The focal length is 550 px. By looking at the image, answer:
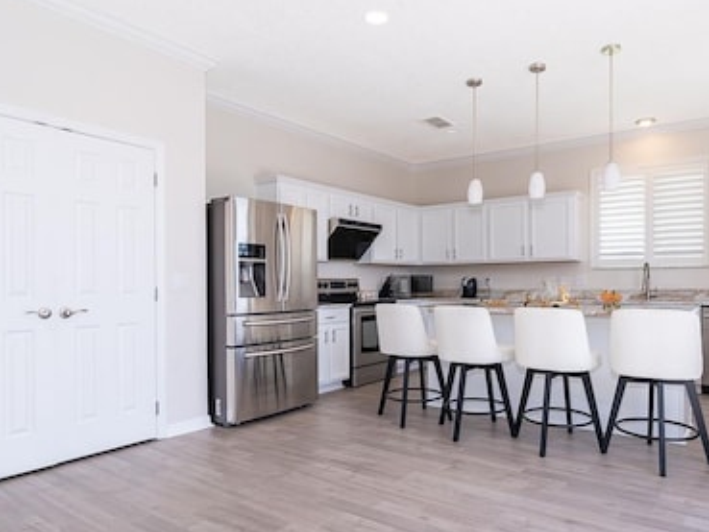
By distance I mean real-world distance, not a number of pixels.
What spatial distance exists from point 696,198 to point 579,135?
1.45 m

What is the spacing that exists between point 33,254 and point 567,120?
488 cm

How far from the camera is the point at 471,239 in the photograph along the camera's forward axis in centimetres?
695

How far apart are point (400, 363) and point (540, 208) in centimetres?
258

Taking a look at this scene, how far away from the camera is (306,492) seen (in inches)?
113

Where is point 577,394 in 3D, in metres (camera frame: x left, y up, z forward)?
(-1.68, -0.97, 3.92)

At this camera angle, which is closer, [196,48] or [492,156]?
[196,48]

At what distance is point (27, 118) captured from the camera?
3.40 m

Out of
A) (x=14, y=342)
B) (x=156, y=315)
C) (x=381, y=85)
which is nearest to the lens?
(x=14, y=342)

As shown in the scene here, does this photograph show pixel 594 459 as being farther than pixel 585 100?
No

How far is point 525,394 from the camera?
11.9 feet

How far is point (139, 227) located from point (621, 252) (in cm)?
491

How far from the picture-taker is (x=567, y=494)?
2666 mm

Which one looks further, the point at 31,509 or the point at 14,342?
the point at 14,342

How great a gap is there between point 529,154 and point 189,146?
14.1ft

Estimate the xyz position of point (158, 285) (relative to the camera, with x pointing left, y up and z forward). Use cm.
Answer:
(136, -15, 401)

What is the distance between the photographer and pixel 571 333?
326 cm

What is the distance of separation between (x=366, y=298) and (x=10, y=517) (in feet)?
14.2

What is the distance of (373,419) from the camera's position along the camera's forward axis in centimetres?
437

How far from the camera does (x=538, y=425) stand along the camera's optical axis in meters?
3.94

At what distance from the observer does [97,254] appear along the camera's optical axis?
12.1 ft

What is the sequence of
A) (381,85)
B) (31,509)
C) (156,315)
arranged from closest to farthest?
(31,509) → (156,315) → (381,85)

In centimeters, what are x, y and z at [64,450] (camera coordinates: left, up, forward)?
(176, -114, 349)
